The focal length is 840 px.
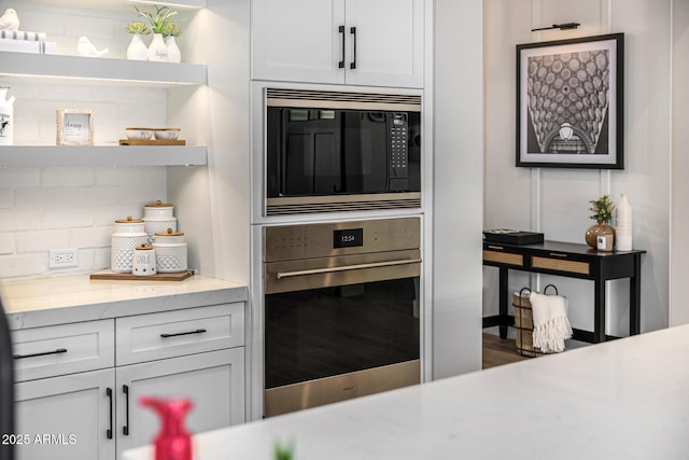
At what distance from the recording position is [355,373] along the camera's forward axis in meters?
3.57

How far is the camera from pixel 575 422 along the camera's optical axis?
1416mm

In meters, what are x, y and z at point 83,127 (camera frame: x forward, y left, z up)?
(3.26, 1.01, 0.40)

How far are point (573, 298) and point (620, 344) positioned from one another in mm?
3929

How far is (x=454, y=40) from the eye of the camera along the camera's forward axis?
12.5ft

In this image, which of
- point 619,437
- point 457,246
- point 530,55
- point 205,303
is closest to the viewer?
point 619,437

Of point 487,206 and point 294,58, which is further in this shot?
point 487,206

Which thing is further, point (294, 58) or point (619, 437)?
point (294, 58)

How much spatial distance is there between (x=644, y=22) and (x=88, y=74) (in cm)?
364

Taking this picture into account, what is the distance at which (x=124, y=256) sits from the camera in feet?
11.3

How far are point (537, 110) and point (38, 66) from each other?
12.5 feet

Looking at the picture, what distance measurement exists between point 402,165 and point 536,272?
7.28ft

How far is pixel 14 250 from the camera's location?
3.34 meters

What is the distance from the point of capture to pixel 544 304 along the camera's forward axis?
560cm

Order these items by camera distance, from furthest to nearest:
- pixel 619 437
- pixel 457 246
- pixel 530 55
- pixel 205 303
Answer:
pixel 530 55 → pixel 457 246 → pixel 205 303 → pixel 619 437

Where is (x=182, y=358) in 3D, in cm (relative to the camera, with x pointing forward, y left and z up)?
(311, 60, -47)

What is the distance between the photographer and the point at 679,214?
4.86 m

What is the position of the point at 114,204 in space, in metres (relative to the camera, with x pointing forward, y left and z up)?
(3.60, 0.98, 0.11)

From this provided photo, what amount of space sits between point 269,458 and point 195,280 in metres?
2.22

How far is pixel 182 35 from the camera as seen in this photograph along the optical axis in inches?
140

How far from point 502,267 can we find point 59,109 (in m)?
3.43

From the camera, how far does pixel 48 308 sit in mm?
2779
